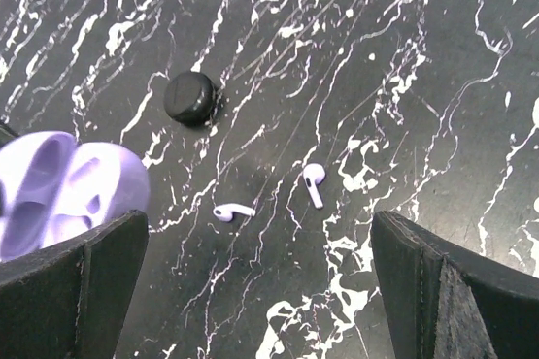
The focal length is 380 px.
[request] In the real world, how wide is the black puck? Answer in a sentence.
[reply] Width-wise, the black puck comes in at 48 mm.
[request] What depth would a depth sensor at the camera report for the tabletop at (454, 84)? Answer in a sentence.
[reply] In this image, the depth of the tabletop is roughly 275 mm.
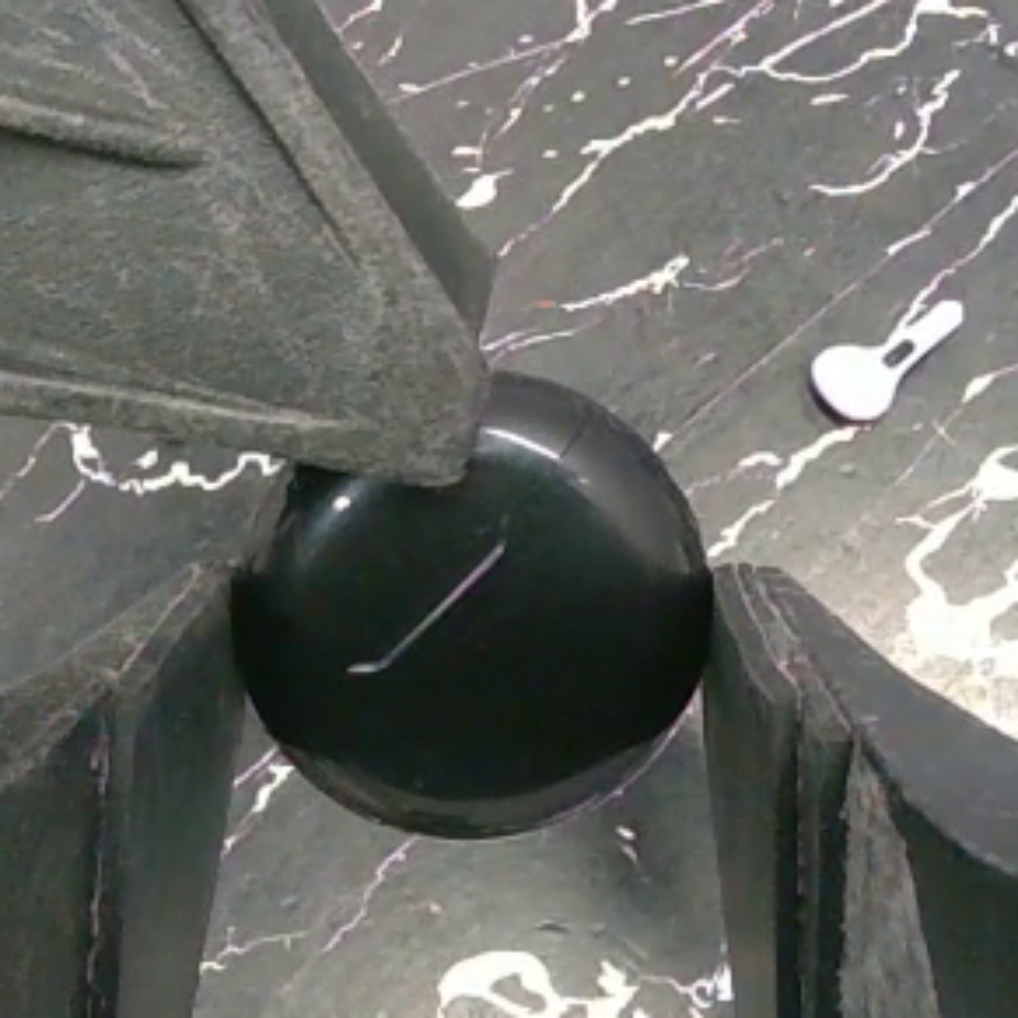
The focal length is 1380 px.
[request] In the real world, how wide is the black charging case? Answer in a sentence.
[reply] Width-wise, the black charging case comes in at 47 mm.
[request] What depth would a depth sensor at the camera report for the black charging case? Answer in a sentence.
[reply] In this image, the depth of the black charging case is roughly 133 mm.
